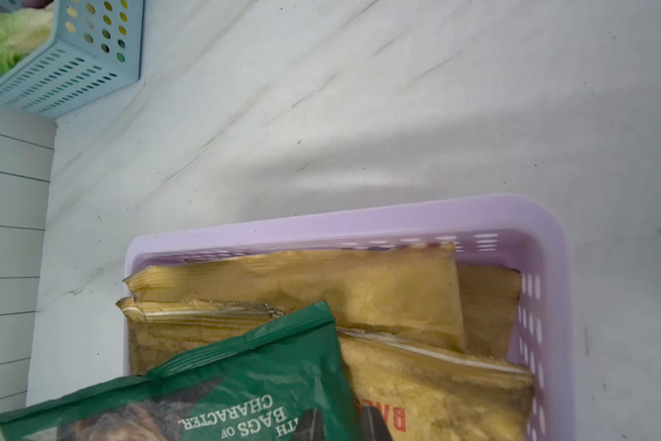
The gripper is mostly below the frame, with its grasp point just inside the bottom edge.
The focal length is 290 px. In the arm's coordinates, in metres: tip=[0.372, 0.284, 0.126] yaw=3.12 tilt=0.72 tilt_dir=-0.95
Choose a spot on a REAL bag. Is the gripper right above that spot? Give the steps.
REAL bag: pixel (216, 394)
Spot straight below the gripper: (378, 391)
Error right in the image ≈ -0.074 m
Error up in the image ≈ -0.007 m
Image right, in the arm's axes = (cos(yaw), sin(yaw)) = (cos(3.12), sin(3.12)) = (-1.000, 0.022)
Image up, in the arm's axes = (-sin(yaw), cos(yaw)) = (-0.022, -1.000)
Move = error right × image right + error up × image up = -0.074 × (-1.000, 0.022) + (-0.007) × (-0.022, -1.000) = (0.074, 0.005) m
Goal = tip + move = (0.372, 0.284) + (0.074, 0.005) = (0.446, 0.289) m
Distance to move = √(0.074² + 0.005²) = 0.074 m
Lined up (within 0.02 m)? 0.074 ≥ 0.02, so no
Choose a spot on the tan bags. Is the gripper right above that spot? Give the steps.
Tan bags: pixel (384, 294)
Spot straight below the gripper: (378, 391)
Error right in the image ≈ 0.001 m
Error up in the image ≈ 0.039 m
Image right, in the arm's axes = (cos(yaw), sin(yaw)) = (cos(3.12), sin(3.12)) = (-1.000, 0.022)
Image up, in the arm's axes = (-sin(yaw), cos(yaw)) = (-0.022, -1.000)
Move = error right × image right + error up × image up = 0.001 × (-1.000, 0.022) + 0.039 × (-0.022, -1.000) = (-0.002, -0.039) m
Goal = tip + move = (0.372, 0.284) + (-0.002, -0.039) = (0.370, 0.245) m
Distance to move = √((-0.002)² + (-0.039)²) = 0.039 m
Lined up (within 0.02 m)? 0.039 ≥ 0.02, so no
